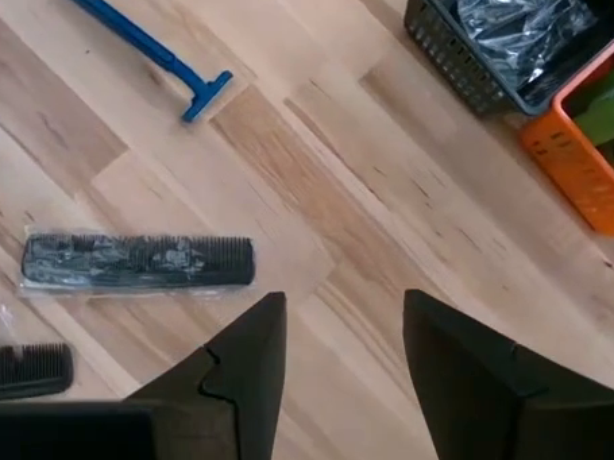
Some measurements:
[request] What's the distance to the wrapped comb near 139,259 from the camera position? Tell me briefly.
[reply] 247 millimeters from the camera.
[request] From the camera, how far is point 481,281? Tell me briefly.
[reply] Somewhere near 283 millimeters.
[request] Quick one: depth of point 271,258? Tell me briefly.
[reply] Looks like 262 millimeters.
[request] Measure the straight-line distance from the wrapped comb near 139,259 to the razor near 146,49. Tell me briefly.
[reply] Just about 124 millimeters.
